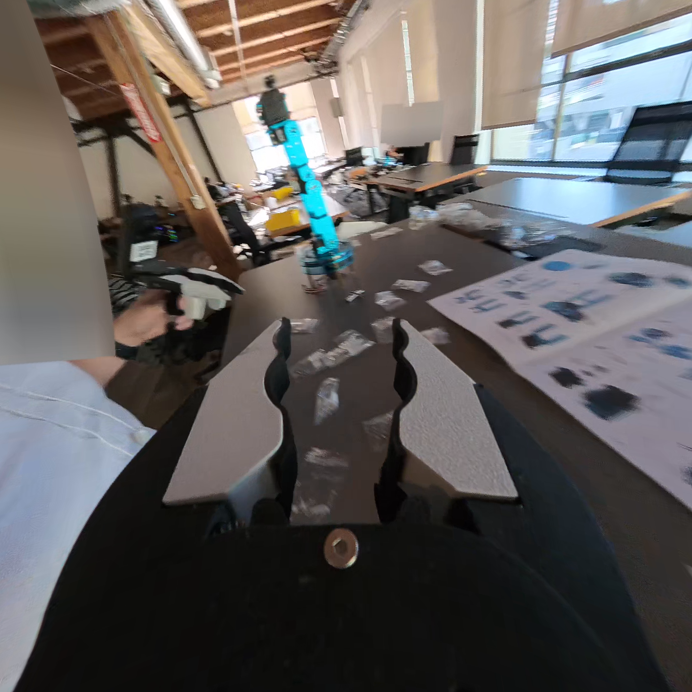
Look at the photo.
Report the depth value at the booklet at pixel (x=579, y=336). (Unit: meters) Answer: Around 0.344 meters.
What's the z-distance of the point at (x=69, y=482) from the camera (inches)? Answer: Depth: 10.0 inches.
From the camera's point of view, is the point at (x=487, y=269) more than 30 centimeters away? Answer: Yes
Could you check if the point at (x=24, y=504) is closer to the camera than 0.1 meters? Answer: No
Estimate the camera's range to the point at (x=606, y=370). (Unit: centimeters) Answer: It's 30.2 centimeters away.
